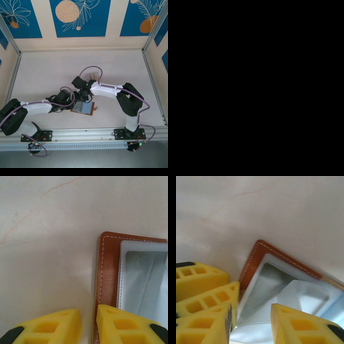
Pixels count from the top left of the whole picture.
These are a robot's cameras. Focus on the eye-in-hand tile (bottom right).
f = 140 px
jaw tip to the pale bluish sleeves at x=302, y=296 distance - 44 mm
